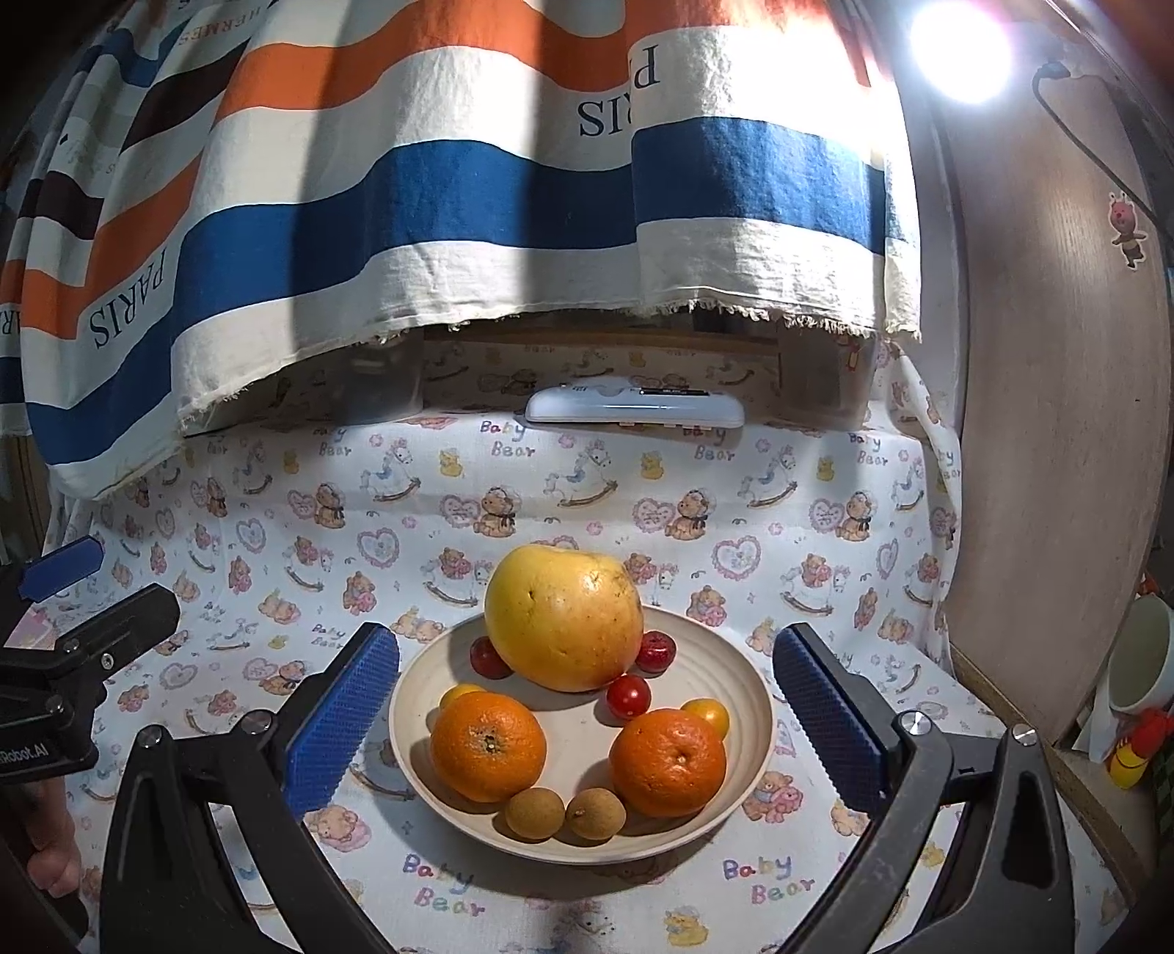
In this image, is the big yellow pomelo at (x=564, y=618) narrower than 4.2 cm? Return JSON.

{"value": false}

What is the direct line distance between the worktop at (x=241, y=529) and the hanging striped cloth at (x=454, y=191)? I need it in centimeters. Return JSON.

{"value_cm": 31.7}

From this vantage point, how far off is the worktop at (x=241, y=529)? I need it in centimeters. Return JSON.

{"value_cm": 30.5}

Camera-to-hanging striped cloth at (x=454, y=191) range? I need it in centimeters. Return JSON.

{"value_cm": 19.7}

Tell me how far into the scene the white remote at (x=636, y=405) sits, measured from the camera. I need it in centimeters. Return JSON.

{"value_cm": 27.3}

